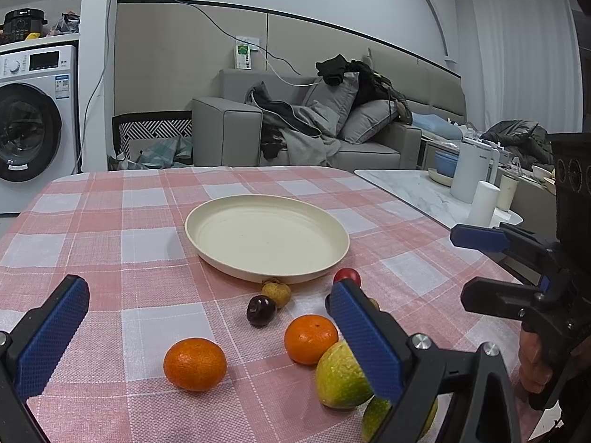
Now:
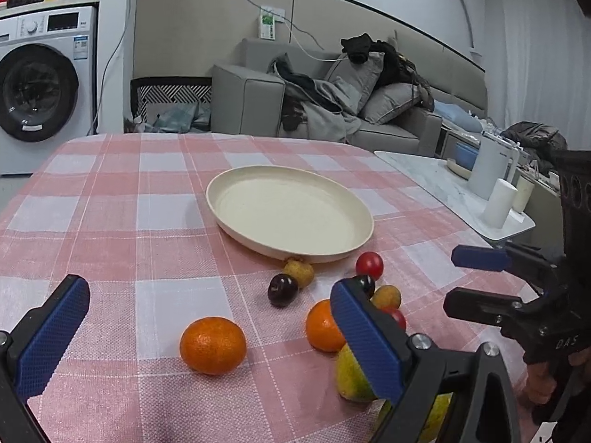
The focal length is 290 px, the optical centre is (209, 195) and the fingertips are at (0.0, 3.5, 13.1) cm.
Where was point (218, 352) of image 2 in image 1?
[199, 369]
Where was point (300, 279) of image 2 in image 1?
[277, 300]
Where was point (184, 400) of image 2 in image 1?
[171, 416]
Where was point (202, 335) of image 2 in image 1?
[183, 354]
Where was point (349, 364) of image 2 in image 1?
[325, 373]
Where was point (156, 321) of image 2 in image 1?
[142, 346]
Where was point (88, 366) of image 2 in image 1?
[80, 388]
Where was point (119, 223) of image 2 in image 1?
[105, 257]
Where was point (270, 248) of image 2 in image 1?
[248, 273]
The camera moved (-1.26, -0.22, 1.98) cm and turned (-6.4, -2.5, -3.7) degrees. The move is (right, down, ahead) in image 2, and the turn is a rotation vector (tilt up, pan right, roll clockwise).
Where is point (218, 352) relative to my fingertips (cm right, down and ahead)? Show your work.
Match in image 1: (199, 369)
Lens distortion: too large to triangulate
Estimated depth ~ 17.9 cm
Right of the camera ~ 0.6 cm
Down from the camera ~ 10.8 cm
Offset = (right, down, depth) - fingertips = (0.6, 10.8, 17.9) - (0.0, 3.5, 13.1) = (0.6, 7.3, 4.8) cm
Between the fingers? no
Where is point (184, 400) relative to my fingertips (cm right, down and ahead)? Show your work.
Match in image 1: (171, 416)
Lens distortion: too large to triangulate
Estimated depth ~ 17.0 cm
Right of the camera ~ -1.8 cm
Down from the camera ~ 14.8 cm
Offset = (right, down, depth) - fingertips = (-1.8, 14.8, 17.0) - (0.0, 3.5, 13.1) = (-1.8, 11.3, 3.9) cm
Between the fingers? no
